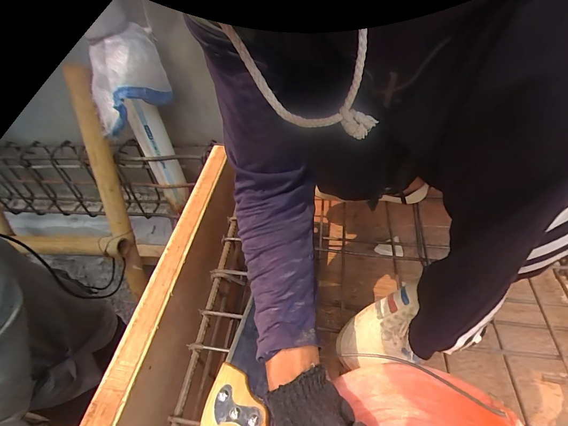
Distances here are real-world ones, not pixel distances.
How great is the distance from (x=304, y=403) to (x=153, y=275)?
0.340 m

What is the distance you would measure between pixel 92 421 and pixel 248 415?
0.191 m

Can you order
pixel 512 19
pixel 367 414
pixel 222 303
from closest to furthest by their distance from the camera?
pixel 512 19 → pixel 367 414 → pixel 222 303

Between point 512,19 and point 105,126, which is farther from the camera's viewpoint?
point 105,126

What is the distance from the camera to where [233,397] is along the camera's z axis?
1.268 feet

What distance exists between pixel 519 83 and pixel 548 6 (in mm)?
35

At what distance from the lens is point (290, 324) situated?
0.304 m

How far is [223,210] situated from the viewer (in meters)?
0.660

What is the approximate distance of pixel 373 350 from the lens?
42.1cm

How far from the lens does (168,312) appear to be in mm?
469

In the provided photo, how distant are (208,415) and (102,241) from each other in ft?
2.215

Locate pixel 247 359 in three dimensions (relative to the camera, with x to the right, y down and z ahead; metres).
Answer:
(-0.051, 0.208, 0.428)

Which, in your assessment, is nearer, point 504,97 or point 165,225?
point 504,97

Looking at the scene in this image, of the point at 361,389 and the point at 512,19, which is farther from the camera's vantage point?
the point at 361,389

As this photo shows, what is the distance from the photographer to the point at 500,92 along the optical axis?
173 millimetres

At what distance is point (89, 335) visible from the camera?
78.7 centimetres

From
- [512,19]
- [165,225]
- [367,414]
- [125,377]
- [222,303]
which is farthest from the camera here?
[165,225]

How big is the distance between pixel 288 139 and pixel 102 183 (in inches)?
28.20

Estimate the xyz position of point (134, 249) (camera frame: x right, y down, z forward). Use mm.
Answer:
(-466, 114, 939)

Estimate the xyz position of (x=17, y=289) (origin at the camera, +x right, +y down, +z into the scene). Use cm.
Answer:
(-39.9, 11.5, 45.1)

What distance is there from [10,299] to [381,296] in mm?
604

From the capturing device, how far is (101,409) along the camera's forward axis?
0.376 metres

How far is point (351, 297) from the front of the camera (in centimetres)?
60.2
